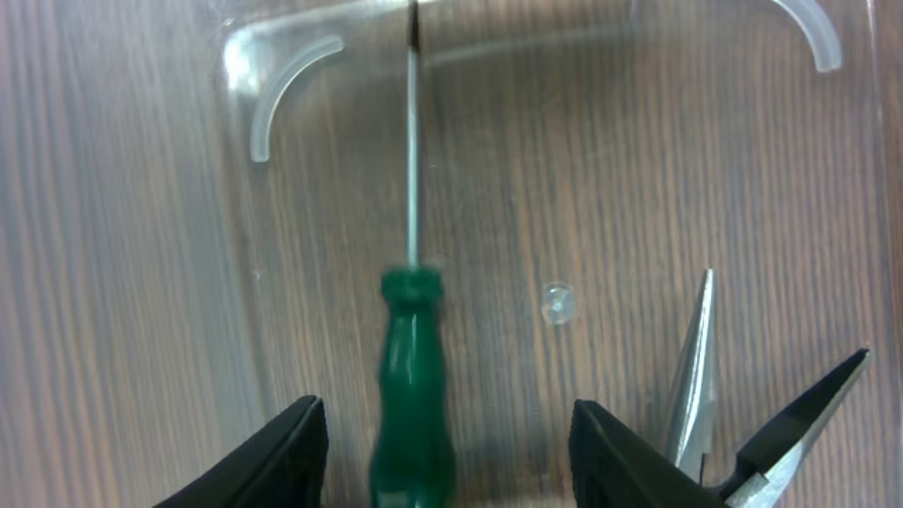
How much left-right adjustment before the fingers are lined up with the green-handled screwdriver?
Probably 9 millimetres left.

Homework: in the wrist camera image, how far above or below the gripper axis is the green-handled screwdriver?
The green-handled screwdriver is 25 millimetres down.

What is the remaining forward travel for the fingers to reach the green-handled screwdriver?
Approximately 10 millimetres.

